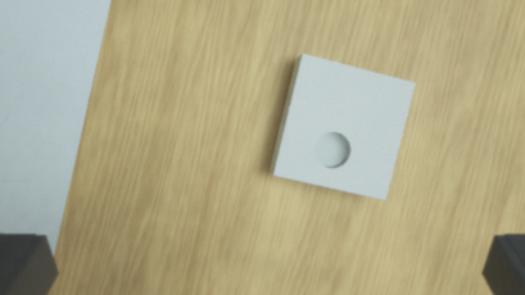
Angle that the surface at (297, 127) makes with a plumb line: 90 deg
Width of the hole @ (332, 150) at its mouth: 2.6 cm
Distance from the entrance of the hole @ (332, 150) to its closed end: 1.1 cm
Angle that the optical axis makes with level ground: 83 deg
